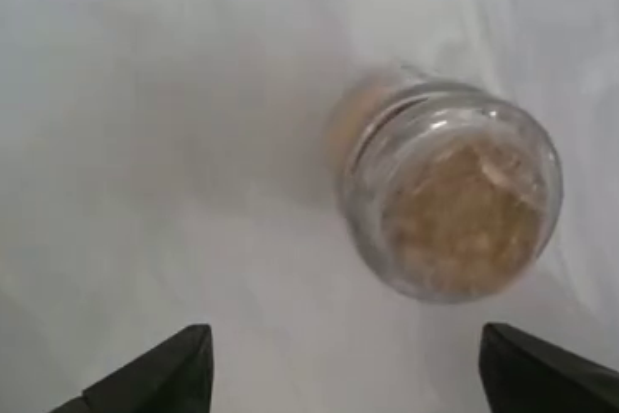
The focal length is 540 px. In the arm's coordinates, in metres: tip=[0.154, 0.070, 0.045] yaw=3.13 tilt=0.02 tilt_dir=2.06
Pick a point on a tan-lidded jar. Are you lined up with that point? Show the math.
Tan-lidded jar: pixel (445, 159)
Where the gripper would land: (337, 256)
Error right in the picture ≈ 0.014 m
Error up in the picture ≈ 0.038 m
Picture right, in the arm's axes = (cos(yaw), sin(yaw)) = (cos(3.13), sin(3.13)) = (-1.000, 0.012)
Picture up, in the arm's axes = (-sin(yaw), cos(yaw)) = (-0.012, -1.000)
Move = error right × picture right + error up × picture up = 0.014 × (-1.000, 0.012) + 0.038 × (-0.012, -1.000) = (-0.014, -0.038) m
Target = tip + move = (0.154, 0.070) + (-0.014, -0.038) = (0.140, 0.032) m
Distance to move = √((-0.014)² + (-0.038)²) = 0.040 m
Lined up (within 0.02 m)? 0.040 ≥ 0.02, so no
